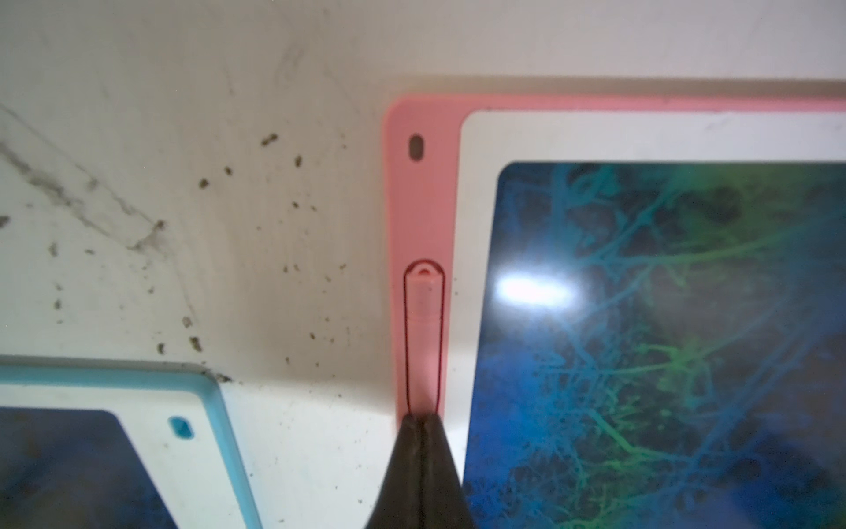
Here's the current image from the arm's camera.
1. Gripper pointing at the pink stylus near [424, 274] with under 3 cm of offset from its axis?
No
